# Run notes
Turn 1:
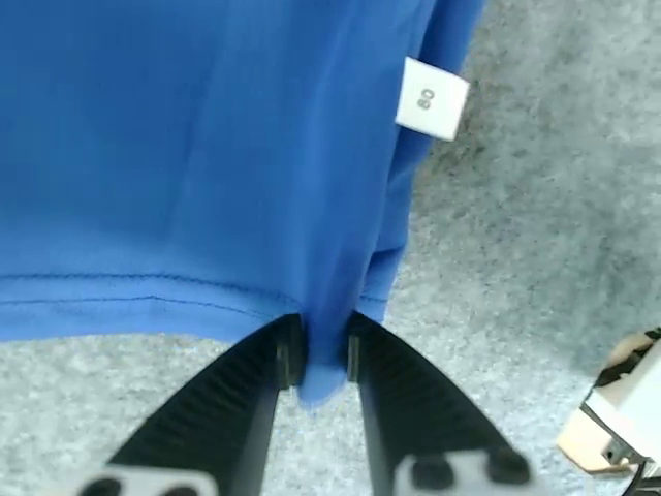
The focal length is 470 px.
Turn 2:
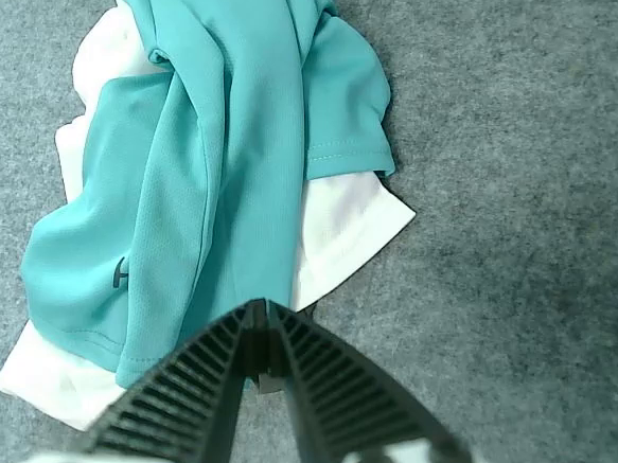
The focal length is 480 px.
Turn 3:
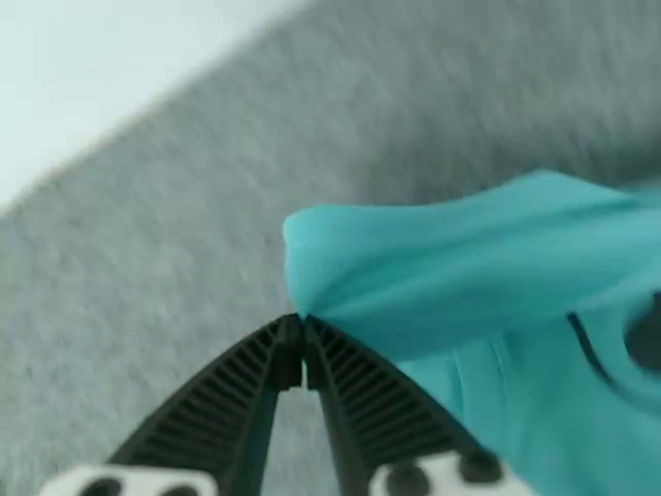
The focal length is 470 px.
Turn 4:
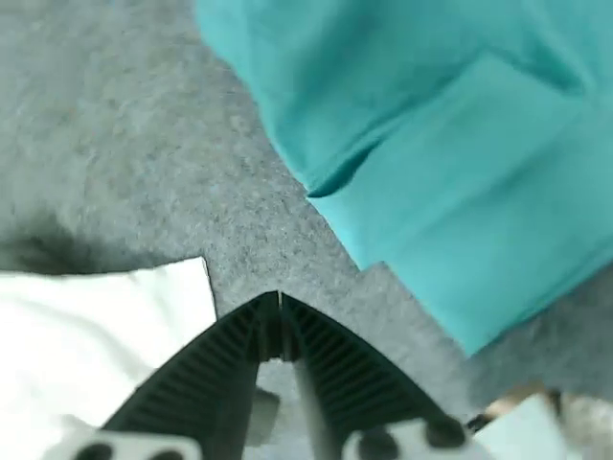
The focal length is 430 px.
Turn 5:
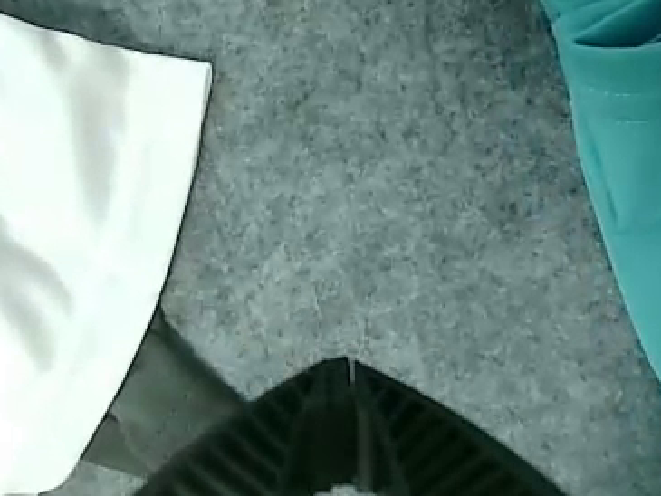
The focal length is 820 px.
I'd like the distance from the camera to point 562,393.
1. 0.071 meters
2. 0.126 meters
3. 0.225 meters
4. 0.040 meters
3

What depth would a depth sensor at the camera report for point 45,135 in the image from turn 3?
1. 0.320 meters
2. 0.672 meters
1

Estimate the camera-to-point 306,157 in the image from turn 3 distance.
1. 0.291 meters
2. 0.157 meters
1

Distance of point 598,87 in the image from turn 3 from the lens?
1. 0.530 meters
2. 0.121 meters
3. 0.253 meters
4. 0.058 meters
3

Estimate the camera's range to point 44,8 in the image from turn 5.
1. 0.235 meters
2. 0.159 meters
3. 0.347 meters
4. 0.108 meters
1

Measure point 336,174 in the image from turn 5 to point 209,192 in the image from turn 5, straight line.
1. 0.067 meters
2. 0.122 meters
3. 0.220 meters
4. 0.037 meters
4

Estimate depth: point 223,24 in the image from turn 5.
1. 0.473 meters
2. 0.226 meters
2

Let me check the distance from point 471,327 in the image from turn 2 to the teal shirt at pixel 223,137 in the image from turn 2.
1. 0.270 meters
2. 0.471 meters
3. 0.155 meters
3

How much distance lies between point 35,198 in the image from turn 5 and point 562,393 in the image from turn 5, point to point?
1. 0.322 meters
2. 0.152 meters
2

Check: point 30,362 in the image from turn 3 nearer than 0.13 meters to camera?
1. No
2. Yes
1

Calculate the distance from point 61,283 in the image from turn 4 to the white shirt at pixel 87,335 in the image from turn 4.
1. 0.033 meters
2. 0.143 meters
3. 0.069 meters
1

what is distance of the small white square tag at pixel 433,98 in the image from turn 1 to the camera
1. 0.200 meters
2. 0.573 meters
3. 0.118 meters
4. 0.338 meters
3

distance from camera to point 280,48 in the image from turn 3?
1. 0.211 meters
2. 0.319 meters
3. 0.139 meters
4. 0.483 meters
2

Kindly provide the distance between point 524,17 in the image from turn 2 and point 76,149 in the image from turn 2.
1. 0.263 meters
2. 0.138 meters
1

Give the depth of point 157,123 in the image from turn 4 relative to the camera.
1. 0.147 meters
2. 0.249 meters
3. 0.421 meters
2

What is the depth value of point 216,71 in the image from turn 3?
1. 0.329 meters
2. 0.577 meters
1

